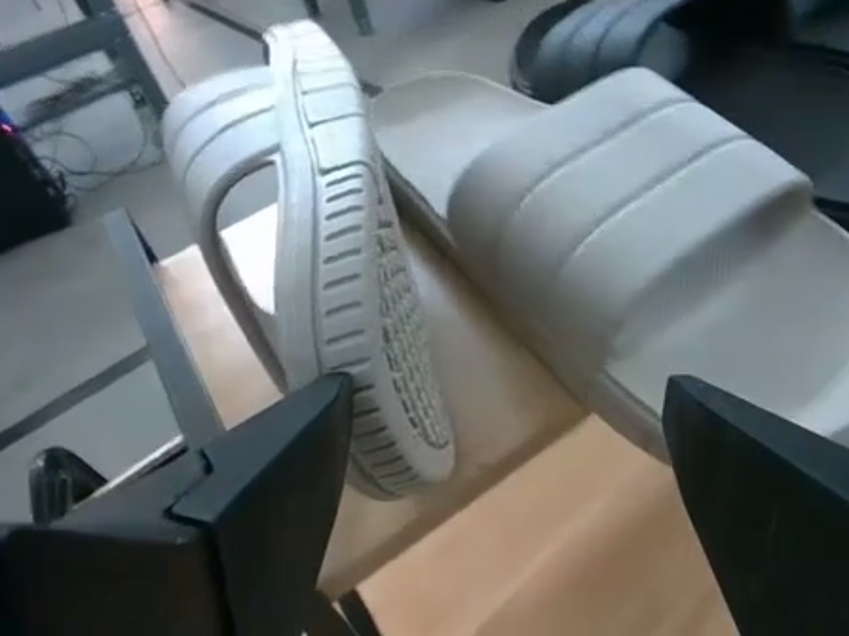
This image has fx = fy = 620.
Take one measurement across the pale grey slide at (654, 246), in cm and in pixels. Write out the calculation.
Real span ~ 9.6 cm
Edges: (539, 355), (761, 145)
Span in pixels = sqrt((761 - 539)**2 + (355 - 145)**2) = 306 px
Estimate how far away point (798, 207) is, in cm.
19.6
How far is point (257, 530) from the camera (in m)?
0.069
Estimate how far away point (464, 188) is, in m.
0.211
